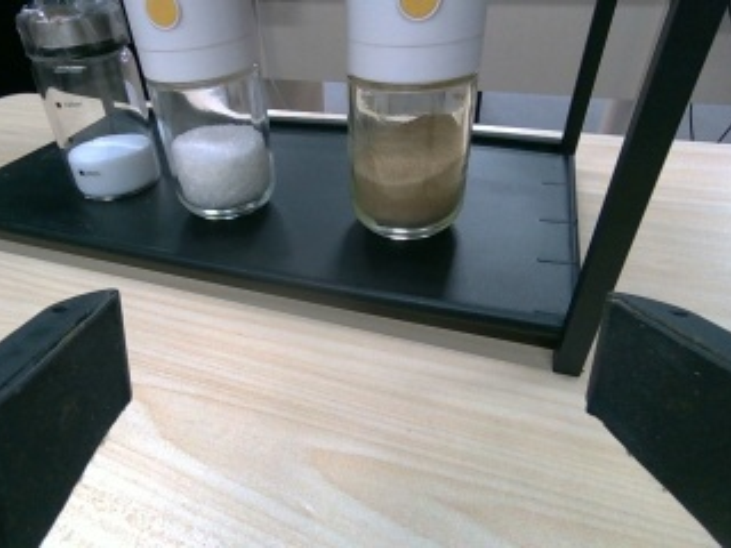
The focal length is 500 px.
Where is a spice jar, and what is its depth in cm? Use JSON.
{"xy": [412, 37], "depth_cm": 19.5}
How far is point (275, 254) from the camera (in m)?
0.260
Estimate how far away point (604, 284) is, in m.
0.168
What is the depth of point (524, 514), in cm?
15.3
